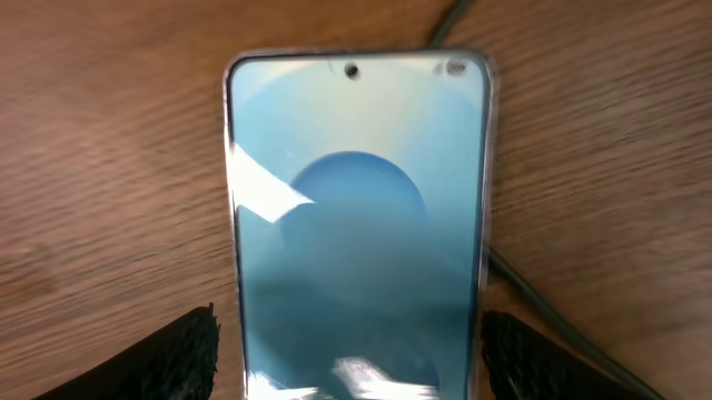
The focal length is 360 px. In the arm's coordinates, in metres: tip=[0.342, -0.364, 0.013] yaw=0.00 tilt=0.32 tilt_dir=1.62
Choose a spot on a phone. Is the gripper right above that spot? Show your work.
Phone: pixel (359, 135)
Going straight down, the gripper lands at: (353, 321)
Error right in the image ≈ 0.002 m
Error up in the image ≈ 0.050 m
Image right, in the arm's axes = (cos(yaw), sin(yaw)) = (cos(0.00), sin(0.00)) = (1.000, 0.000)
Image up, in the arm's axes = (-sin(yaw), cos(yaw)) = (0.000, 1.000)
Move = error right · image right + error up · image up = 0.002 · (1.000, 0.000) + 0.050 · (0.000, 1.000) = (0.002, 0.050) m
Goal = tip + move = (0.342, -0.364) + (0.002, 0.050) = (0.344, -0.314) m
Distance to move = √(0.002² + 0.050²) = 0.050 m
Lined up (within 0.02 m)? 0.050 ≥ 0.02, so no
